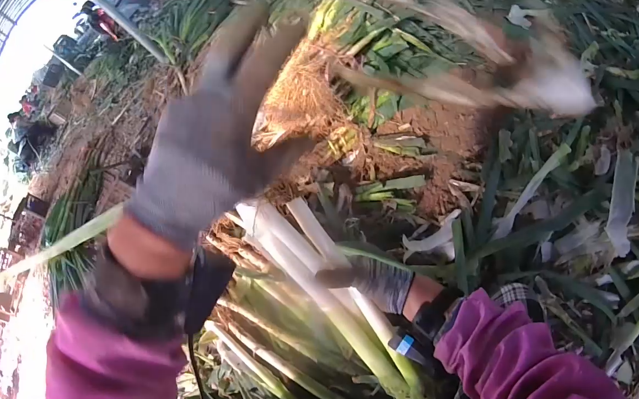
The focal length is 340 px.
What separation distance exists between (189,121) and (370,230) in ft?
2.905

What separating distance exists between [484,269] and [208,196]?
794 millimetres

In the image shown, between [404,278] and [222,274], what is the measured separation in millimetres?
241

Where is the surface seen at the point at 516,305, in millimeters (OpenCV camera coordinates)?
(235, 114, 338)

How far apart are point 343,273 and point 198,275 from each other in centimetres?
21.2

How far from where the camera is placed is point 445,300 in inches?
14.79

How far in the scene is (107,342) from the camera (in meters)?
0.161

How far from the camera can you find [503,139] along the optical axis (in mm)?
933

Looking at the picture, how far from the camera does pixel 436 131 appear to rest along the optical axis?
112.4cm

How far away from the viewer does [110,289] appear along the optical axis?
17.7cm

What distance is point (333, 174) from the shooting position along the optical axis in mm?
1195

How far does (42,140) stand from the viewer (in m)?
3.634

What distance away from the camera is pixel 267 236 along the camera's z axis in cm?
38.8

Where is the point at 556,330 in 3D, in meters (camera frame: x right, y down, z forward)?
(0.615, 0.297, 0.662)

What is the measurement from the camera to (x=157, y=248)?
0.614 ft

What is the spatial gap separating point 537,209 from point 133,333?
0.924 metres

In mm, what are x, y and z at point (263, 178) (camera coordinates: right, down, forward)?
(-36, -14, 222)
